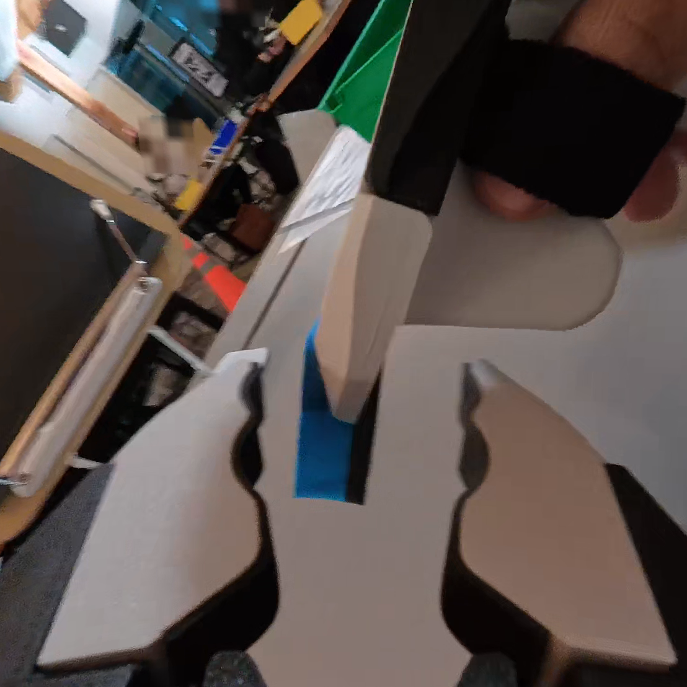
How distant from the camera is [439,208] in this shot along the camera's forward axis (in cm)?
9.4

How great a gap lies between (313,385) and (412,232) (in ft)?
0.160

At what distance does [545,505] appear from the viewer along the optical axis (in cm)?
7.8

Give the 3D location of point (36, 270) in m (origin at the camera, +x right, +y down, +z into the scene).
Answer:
(-0.269, -0.060, 0.469)

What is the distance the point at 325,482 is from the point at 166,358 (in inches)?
175.52

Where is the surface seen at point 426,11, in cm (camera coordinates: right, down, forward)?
(1.3, -4.9, 8.1)

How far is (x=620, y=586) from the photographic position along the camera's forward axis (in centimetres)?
6.4

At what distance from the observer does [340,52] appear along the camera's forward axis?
8.115ft

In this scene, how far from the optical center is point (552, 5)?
0.096 m

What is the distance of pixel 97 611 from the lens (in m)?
0.064

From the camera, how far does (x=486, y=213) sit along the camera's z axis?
0.340ft

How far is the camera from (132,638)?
0.199 ft

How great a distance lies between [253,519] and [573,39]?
0.095m

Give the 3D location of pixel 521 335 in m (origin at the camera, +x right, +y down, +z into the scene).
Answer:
(0.091, -0.002, 0.249)

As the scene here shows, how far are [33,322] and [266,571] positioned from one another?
1.529 feet

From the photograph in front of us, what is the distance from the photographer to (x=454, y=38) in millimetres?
82
